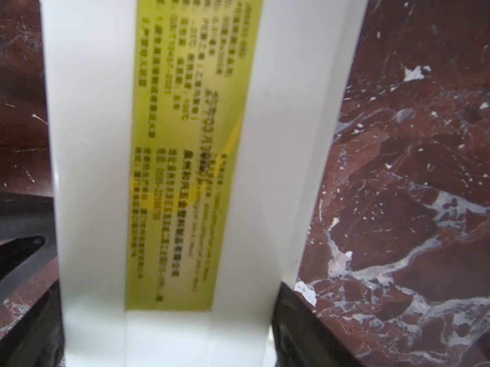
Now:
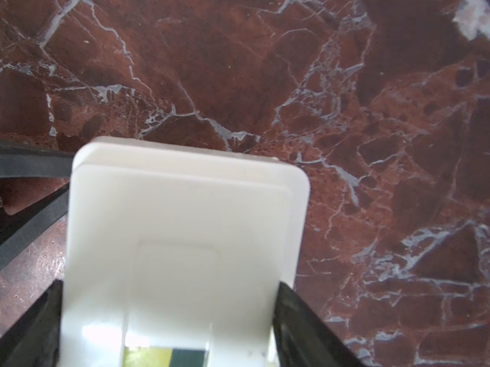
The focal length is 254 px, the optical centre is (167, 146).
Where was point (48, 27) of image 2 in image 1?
out of view
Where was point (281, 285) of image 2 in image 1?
on the gripper
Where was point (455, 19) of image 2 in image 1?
out of view
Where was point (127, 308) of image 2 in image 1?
moved
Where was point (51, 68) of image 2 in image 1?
out of view
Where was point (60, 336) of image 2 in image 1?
moved
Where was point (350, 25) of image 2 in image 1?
out of view
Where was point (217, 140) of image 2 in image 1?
out of view
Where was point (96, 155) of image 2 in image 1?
moved
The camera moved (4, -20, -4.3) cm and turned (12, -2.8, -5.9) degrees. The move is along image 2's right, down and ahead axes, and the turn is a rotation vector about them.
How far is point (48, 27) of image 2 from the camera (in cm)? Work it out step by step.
In image 1: out of view, so can't triangulate
Estimated depth: about 17.7 cm
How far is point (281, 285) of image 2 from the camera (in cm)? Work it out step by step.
In image 1: it moves with the camera, so can't triangulate
Estimated depth: about 8.8 cm
